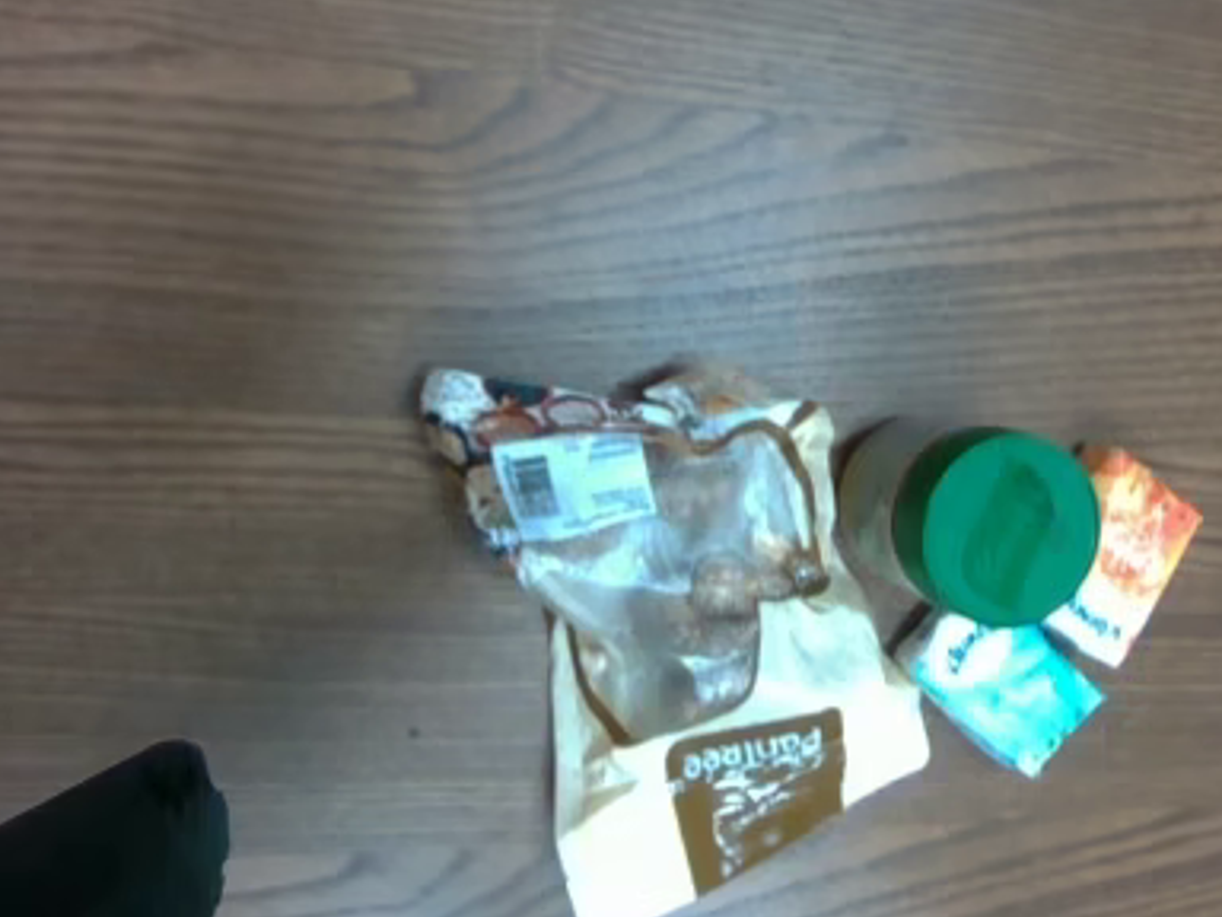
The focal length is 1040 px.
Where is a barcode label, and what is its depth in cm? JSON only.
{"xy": [571, 476], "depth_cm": 34.6}
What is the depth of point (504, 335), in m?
0.378
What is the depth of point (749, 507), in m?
0.374
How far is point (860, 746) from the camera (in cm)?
40.4
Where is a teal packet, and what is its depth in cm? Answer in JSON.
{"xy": [994, 676], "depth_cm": 40.6}
